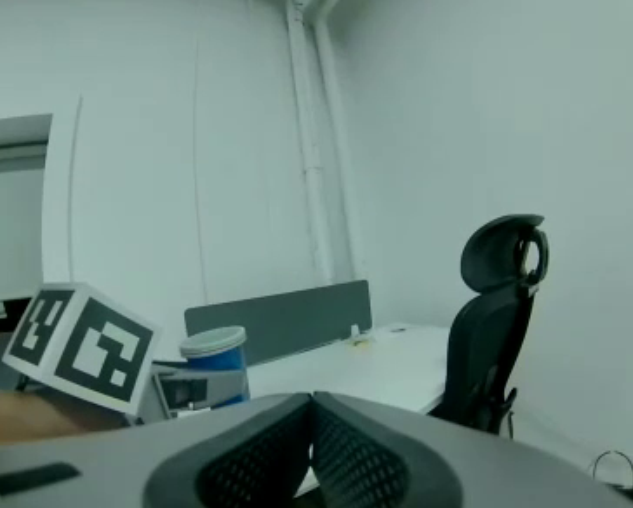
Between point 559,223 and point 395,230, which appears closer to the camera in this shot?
point 559,223

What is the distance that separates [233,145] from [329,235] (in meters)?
0.586

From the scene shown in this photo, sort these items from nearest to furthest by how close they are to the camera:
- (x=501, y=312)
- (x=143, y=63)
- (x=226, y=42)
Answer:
(x=501, y=312) → (x=143, y=63) → (x=226, y=42)

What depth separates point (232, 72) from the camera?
1.122 m

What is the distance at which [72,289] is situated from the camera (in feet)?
0.415

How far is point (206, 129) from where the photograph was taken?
1.026 metres

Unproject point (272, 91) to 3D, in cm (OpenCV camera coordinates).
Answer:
(-22.4, -83.1, 123.2)

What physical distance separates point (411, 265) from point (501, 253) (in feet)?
2.309

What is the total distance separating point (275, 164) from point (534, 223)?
40.44 inches

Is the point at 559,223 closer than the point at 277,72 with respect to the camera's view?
Yes

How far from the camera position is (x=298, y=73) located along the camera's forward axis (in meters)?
1.276

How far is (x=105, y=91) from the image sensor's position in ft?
2.641

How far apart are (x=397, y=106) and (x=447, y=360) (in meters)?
1.215

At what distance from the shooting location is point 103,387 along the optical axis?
120mm

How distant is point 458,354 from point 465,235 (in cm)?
72.2

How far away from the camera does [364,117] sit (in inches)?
54.24

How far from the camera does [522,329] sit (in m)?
0.667

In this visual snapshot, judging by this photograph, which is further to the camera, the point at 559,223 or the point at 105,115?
the point at 105,115

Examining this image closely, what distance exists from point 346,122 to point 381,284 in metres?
0.895

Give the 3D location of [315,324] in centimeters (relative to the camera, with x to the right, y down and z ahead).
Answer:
(-0.4, 28.6, 105.1)

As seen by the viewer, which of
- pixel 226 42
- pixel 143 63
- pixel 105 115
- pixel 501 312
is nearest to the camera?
pixel 501 312

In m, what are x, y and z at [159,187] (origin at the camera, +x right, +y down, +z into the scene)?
(-0.592, -0.257, 0.903)

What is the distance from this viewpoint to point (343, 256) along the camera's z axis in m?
1.303
